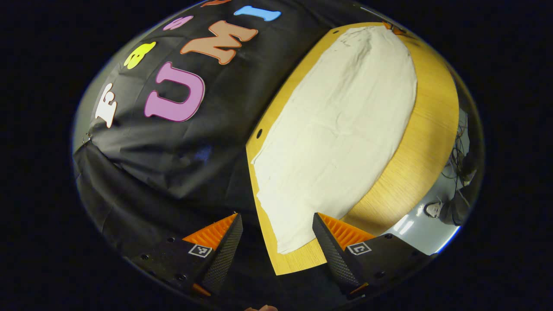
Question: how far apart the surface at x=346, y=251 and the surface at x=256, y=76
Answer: Approximately 76.1 cm.

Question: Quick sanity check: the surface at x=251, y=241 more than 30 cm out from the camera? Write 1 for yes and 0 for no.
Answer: 1

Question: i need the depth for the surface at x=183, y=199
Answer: Approximately 62.7 cm.

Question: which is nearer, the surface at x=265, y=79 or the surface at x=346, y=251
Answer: The surface at x=346, y=251.

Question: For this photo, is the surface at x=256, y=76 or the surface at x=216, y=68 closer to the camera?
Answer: The surface at x=216, y=68.

